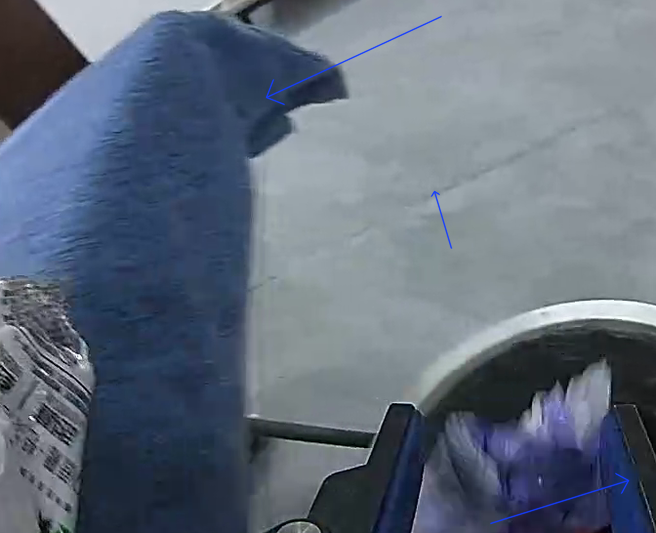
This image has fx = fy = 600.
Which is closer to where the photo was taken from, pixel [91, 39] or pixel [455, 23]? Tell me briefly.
Pixel [455, 23], I think.
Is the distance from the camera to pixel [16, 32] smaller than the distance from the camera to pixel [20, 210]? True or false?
false
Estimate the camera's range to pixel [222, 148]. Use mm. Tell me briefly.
About 336mm from the camera.
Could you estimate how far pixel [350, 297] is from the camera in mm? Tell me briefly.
About 801mm.
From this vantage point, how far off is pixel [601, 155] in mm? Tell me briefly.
About 685mm.
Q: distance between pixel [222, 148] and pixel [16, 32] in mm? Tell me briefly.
~2654mm
